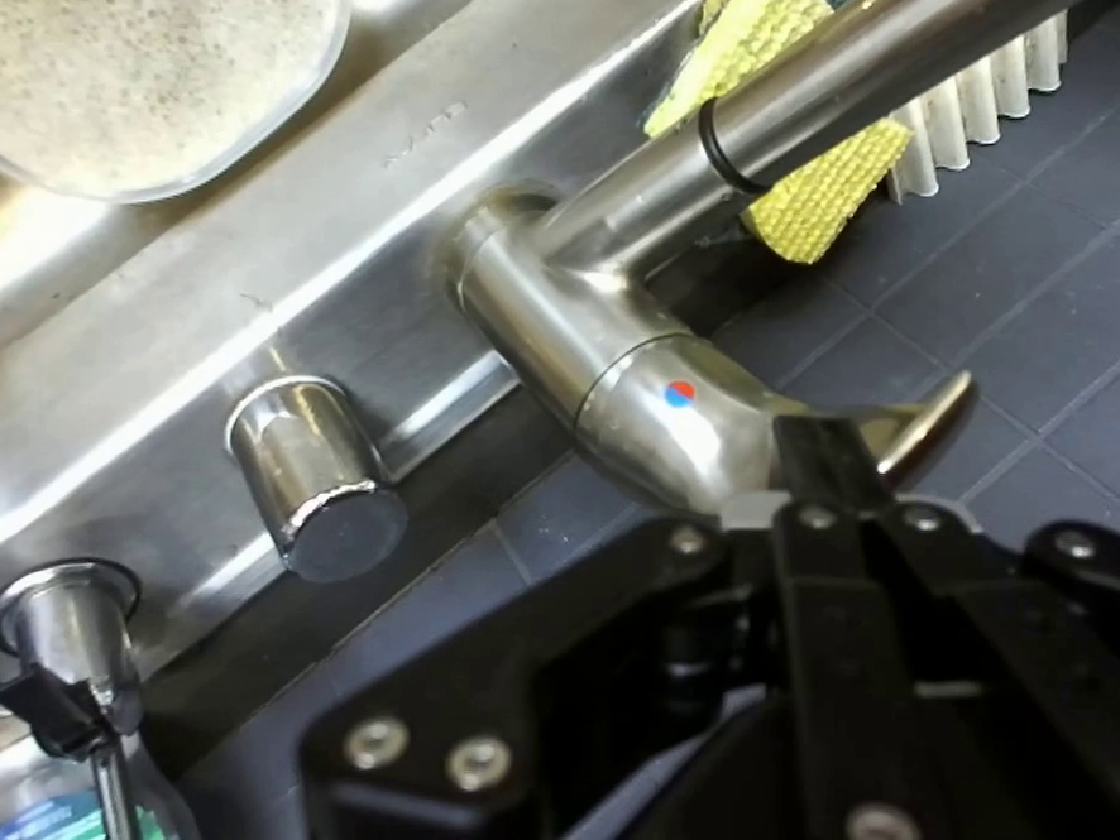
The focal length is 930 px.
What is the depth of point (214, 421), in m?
0.331
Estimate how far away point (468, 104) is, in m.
0.350
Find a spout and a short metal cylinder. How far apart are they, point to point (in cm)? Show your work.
Spout: at (855, 63), depth ≈ 22.0 cm
Short metal cylinder: at (311, 474), depth ≈ 30.3 cm
Offset in the image plane ≈ 19.1 cm
Depth offset = 30.3 - 22.0 = 8.3 cm
Distance = √(offset in the image plane² + depth offset²) = √(19.1² + 8.3²) = 20.8 cm
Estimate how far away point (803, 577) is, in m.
0.106
